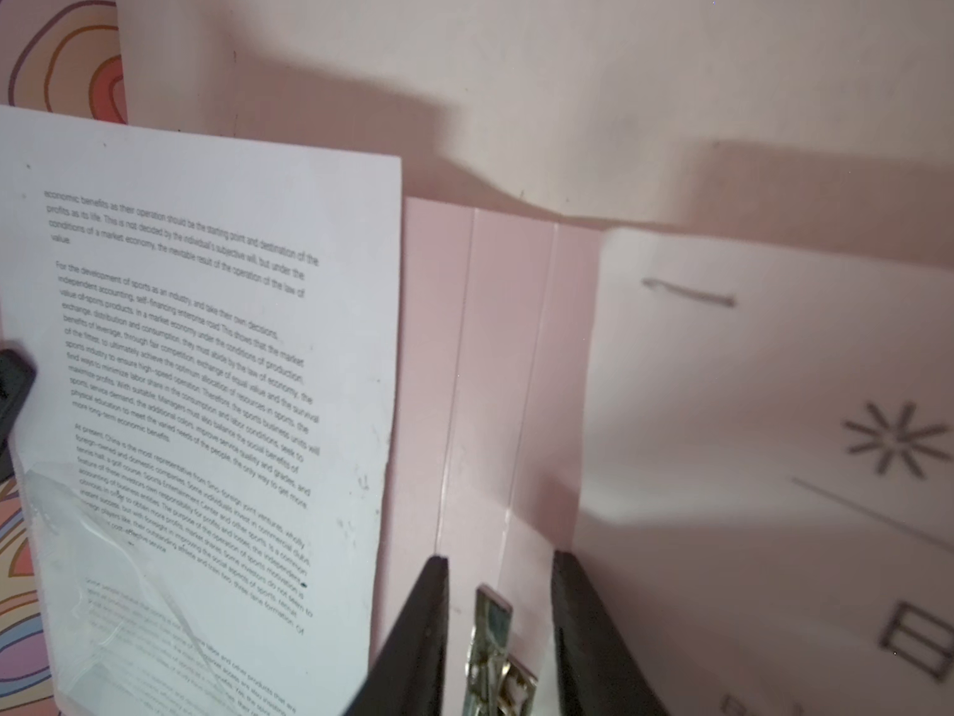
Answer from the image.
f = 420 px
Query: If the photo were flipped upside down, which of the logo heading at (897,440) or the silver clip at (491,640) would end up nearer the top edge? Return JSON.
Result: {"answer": "the silver clip"}
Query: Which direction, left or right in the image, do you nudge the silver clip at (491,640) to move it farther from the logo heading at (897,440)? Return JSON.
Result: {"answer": "left"}
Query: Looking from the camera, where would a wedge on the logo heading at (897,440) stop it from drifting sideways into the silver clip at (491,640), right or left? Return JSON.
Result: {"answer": "left"}
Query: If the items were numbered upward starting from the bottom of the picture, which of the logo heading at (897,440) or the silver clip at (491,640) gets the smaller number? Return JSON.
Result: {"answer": "the silver clip"}
